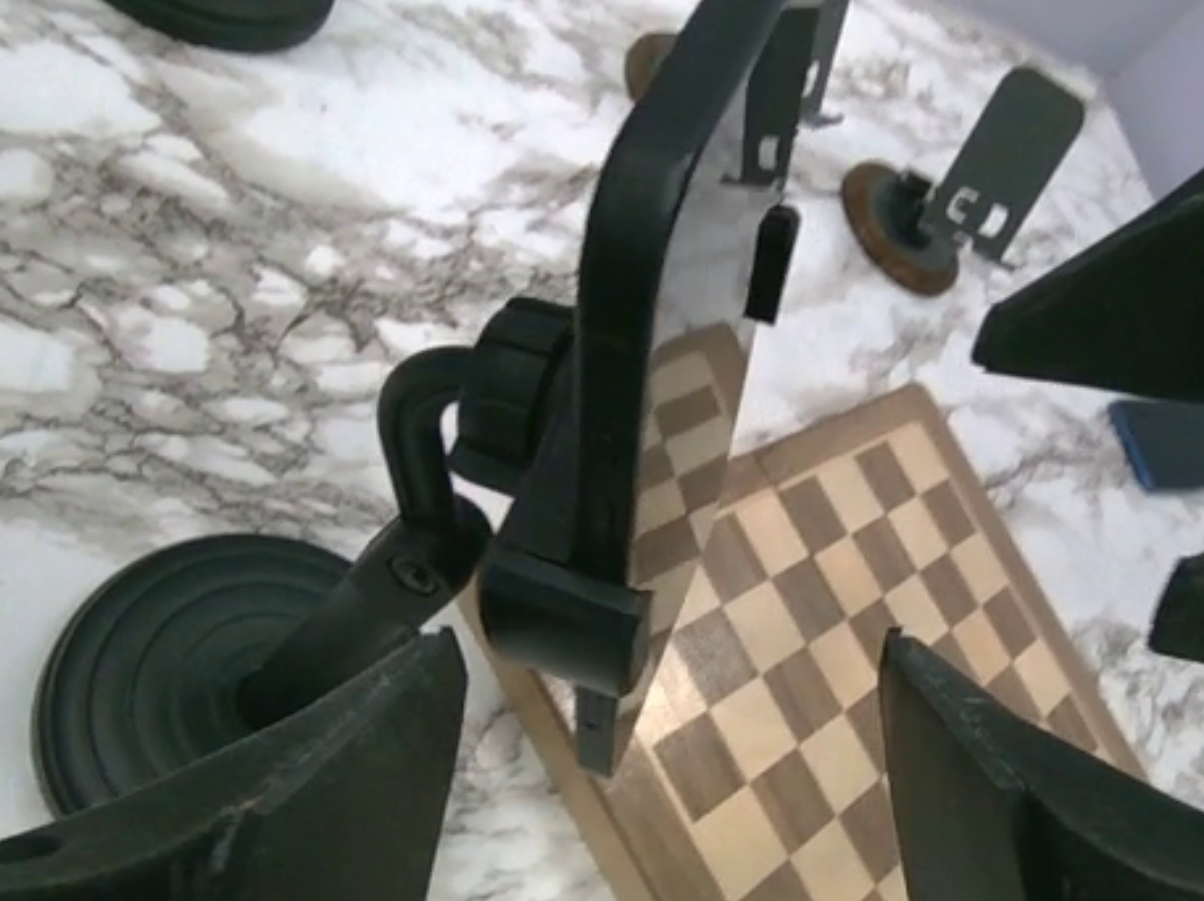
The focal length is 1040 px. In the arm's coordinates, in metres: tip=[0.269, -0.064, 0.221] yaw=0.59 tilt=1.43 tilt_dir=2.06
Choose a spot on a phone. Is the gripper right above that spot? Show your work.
Phone: at (686, 204)
Going straight down, the gripper lands at: (596, 704)
Error right in the picture ≈ -0.038 m (measured in the arm's xy plane; from this camera angle, the point appears right of the landing spot)
Error up in the picture ≈ 0.015 m
Picture right, in the arm's axes = (cos(yaw), sin(yaw)) = (cos(0.59), sin(0.59)) = (0.831, 0.556)
Picture up, in the arm's axes = (-sin(yaw), cos(yaw)) = (-0.556, 0.831)
Move = error right · picture right + error up · picture up = -0.038 · (0.831, 0.556) + 0.015 · (-0.556, 0.831) = (-0.040, -0.009) m
Goal = tip + move = (0.269, -0.064) + (-0.040, -0.009) = (0.229, -0.073) m
Distance to move = √((-0.040)² + (-0.009)²) = 0.041 m
Lined up (within 0.02 m)? 0.041 ≥ 0.02, so no
